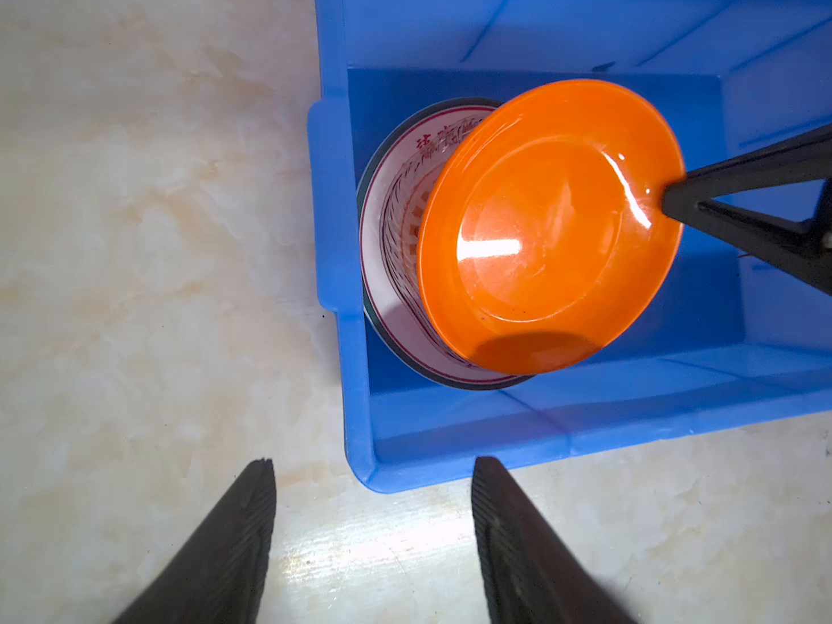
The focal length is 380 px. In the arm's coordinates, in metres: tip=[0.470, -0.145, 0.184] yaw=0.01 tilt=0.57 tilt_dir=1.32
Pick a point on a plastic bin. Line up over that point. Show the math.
Plastic bin: at (757, 48)
Where the gripper would land: (322, 370)
Error right in the picture: about 0.333 m
Error up in the picture: about 0.228 m
Picture right, in the arm's axes = (cos(yaw), sin(yaw)) = (cos(0.01), sin(0.01)) = (1.000, 0.010)
Picture up, in the arm's axes = (-sin(yaw), cos(yaw)) = (-0.010, 1.000)
Move = error right * picture right + error up * picture up = 0.333 * (1.000, 0.010) + 0.228 * (-0.010, 1.000) = (0.331, 0.231) m
Target = tip + move = (0.470, -0.145) + (0.331, 0.231) = (0.801, 0.086) m
Length of the move = sqrt(0.331^2 + 0.231^2) = 0.404 m
Lined up before moving (within 0.02 m)? 0.404 >= 0.02, so no
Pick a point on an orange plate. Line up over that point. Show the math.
Orange plate: at (548, 245)
Where the gripper would land: (322, 370)
Error right in the picture: about 0.126 m
Error up in the picture: about 0.075 m
Picture right, in the arm's axes = (cos(yaw), sin(yaw)) = (cos(0.01), sin(0.01)) = (1.000, 0.010)
Picture up, in the arm's axes = (-sin(yaw), cos(yaw)) = (-0.010, 1.000)
Move = error right * picture right + error up * picture up = 0.126 * (1.000, 0.010) + 0.075 * (-0.010, 1.000) = (0.125, 0.076) m
Target = tip + move = (0.470, -0.145) + (0.125, 0.076) = (0.595, -0.069) m
Length of the move = sqrt(0.125^2 + 0.076^2) = 0.146 m
Lined up before moving (within 0.02 m)? 0.146 >= 0.02, so no
